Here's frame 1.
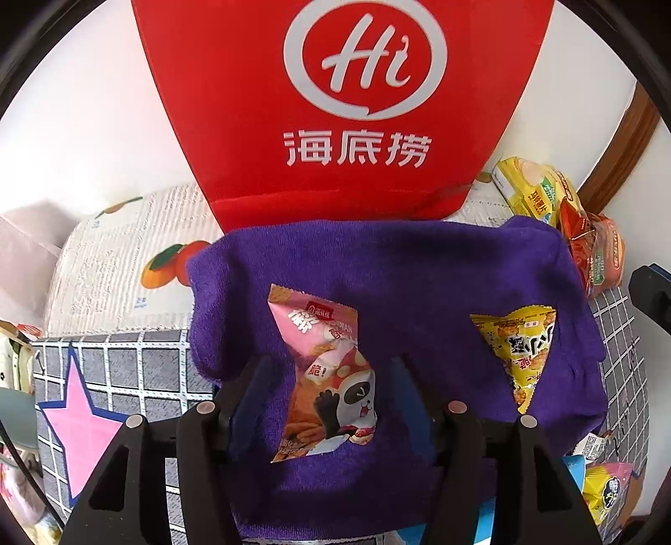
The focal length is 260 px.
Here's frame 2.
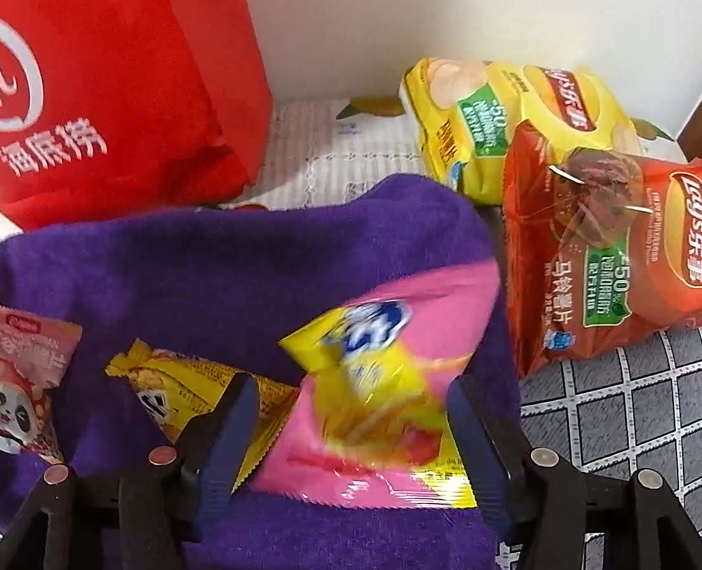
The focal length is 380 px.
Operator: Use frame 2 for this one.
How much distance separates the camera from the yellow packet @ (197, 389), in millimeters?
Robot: 136
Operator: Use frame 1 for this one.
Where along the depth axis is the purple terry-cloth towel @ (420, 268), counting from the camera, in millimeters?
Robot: 200
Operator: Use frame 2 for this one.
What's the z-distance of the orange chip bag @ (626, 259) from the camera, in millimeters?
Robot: 152
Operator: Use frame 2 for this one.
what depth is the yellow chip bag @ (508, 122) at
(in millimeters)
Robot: 189
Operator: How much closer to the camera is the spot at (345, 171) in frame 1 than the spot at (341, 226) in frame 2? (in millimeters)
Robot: 27
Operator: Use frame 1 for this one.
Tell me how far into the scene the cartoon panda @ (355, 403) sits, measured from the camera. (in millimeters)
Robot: 112
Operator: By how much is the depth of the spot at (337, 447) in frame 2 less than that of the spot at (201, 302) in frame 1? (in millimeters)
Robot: 25
